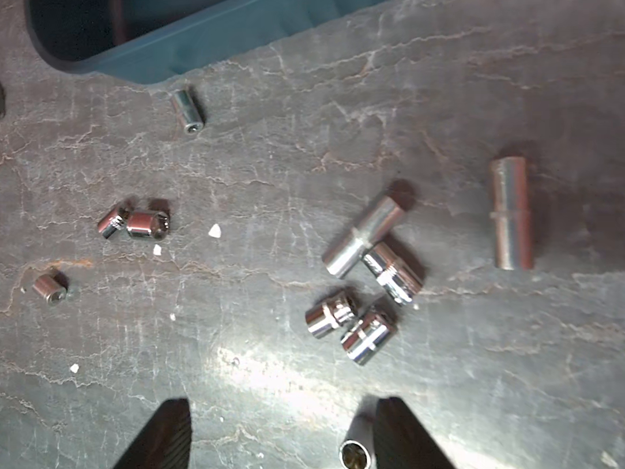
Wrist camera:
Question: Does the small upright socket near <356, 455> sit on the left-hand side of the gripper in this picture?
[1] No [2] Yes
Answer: 1

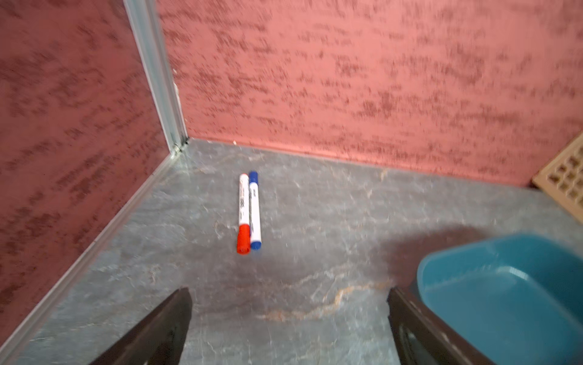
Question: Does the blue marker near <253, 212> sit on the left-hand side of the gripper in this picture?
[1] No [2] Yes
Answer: 2

